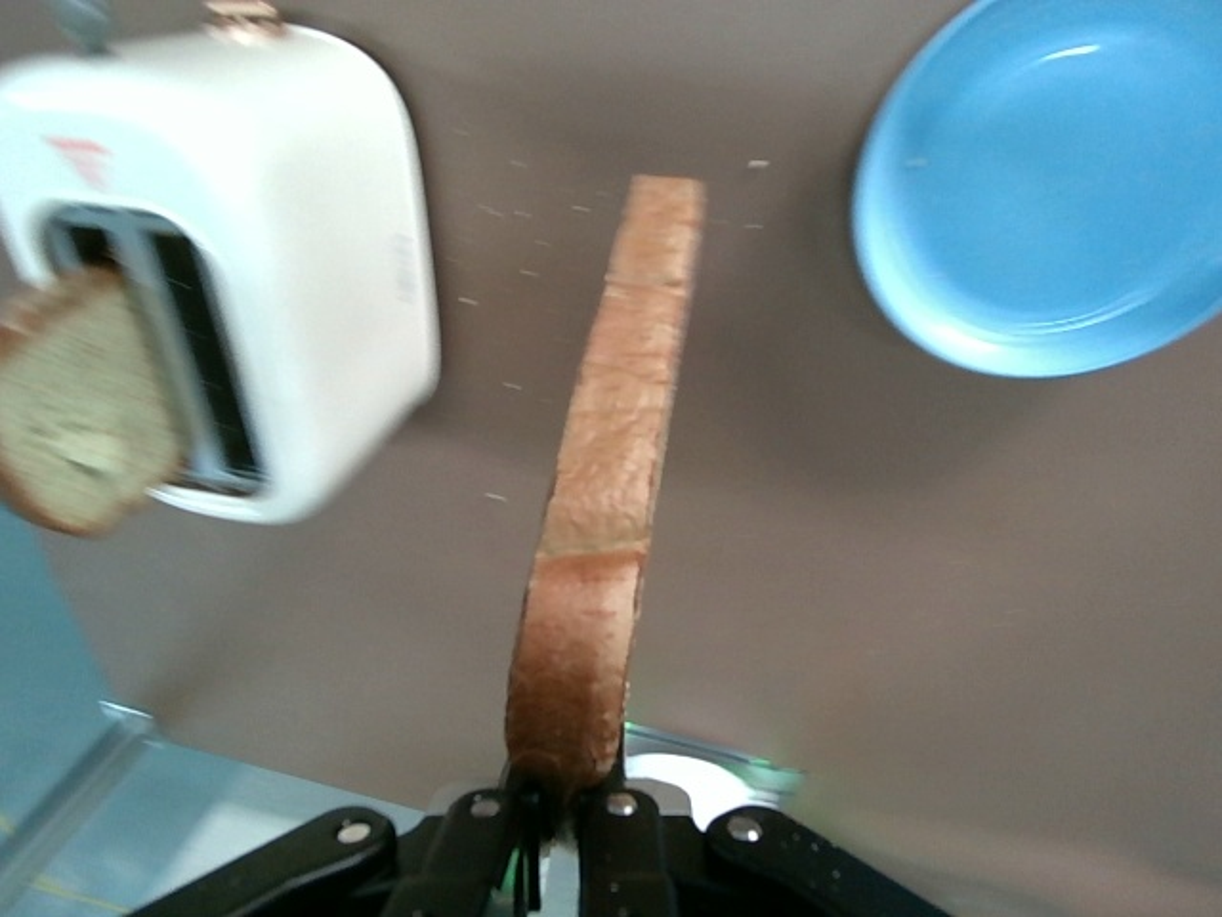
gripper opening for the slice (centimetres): 2
